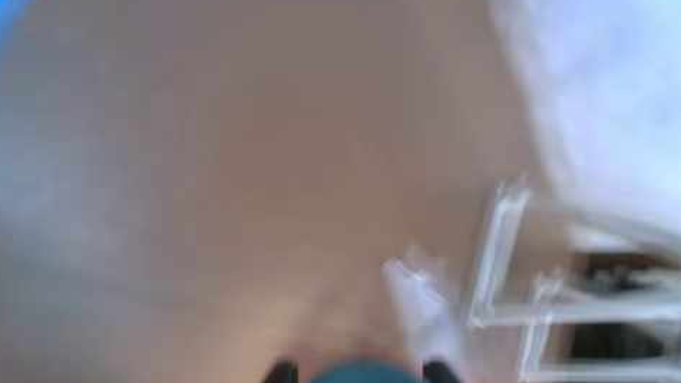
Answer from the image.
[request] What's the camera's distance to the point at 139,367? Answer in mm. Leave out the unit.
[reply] 186
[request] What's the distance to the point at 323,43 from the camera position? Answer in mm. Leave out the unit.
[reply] 272
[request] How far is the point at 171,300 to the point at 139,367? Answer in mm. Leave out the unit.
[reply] 29
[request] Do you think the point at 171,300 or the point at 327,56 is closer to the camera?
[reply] point at 171,300
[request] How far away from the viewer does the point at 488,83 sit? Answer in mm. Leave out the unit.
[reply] 508
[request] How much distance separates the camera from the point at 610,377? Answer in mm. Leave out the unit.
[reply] 631
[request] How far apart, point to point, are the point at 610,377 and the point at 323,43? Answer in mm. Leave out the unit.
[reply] 634
